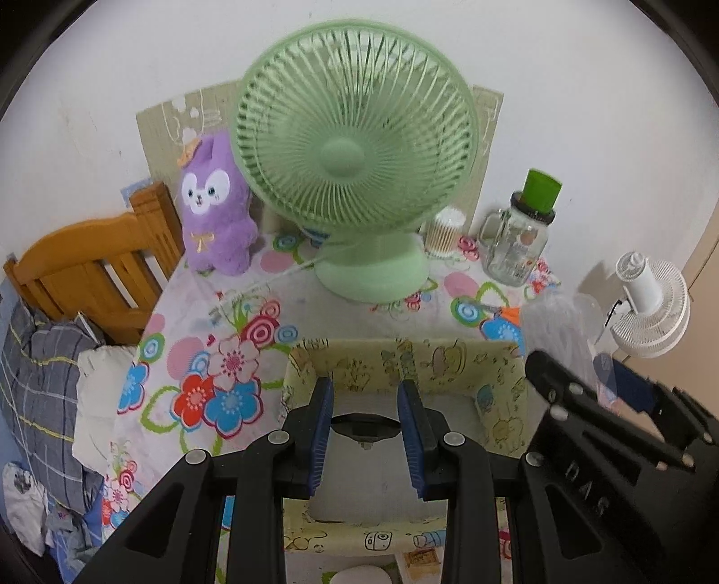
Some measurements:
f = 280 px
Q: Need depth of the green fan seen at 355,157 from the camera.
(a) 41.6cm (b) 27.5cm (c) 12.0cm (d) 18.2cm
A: d
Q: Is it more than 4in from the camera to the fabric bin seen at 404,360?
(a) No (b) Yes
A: b
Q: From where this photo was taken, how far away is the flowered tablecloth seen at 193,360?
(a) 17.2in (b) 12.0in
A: b
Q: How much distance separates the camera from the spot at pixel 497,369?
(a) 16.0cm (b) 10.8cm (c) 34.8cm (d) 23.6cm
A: d
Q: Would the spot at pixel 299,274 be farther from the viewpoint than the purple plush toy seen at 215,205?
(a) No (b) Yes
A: b
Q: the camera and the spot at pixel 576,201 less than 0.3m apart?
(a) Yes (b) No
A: b
